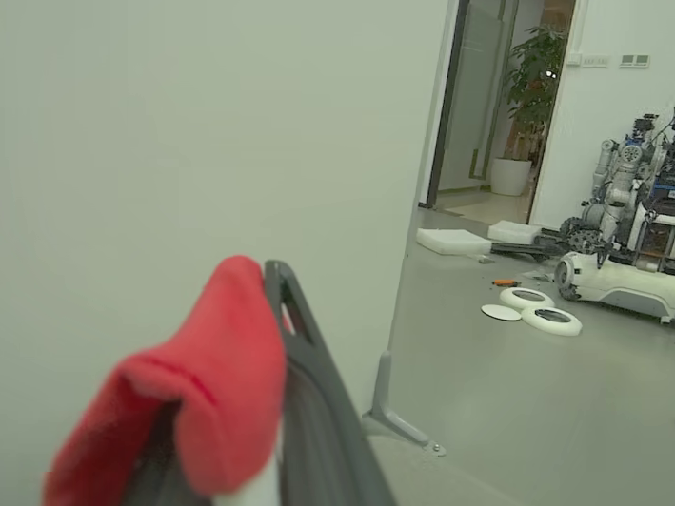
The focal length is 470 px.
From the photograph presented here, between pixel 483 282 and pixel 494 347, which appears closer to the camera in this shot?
pixel 494 347

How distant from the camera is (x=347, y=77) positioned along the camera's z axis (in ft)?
2.79

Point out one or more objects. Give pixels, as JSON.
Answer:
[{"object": "garment", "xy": [202, 399]}]

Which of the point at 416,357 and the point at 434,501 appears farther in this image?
the point at 416,357

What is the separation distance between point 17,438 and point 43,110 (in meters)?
0.42

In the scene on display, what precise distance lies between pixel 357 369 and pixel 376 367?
88 millimetres

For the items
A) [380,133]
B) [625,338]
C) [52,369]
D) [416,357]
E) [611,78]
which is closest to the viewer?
[52,369]

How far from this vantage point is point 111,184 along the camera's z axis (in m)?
0.55

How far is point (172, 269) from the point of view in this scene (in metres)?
0.66

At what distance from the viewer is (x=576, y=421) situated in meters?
1.46

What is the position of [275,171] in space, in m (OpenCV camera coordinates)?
(-0.103, -0.138, 0.772)

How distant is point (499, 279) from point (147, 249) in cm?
223.9

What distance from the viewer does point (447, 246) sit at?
291.2cm

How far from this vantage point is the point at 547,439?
1.36 meters

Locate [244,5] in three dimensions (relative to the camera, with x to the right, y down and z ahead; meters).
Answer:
(-0.129, -0.351, 0.637)

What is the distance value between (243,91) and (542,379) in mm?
1418

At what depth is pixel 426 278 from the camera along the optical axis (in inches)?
97.80

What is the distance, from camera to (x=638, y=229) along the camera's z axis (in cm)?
246.4
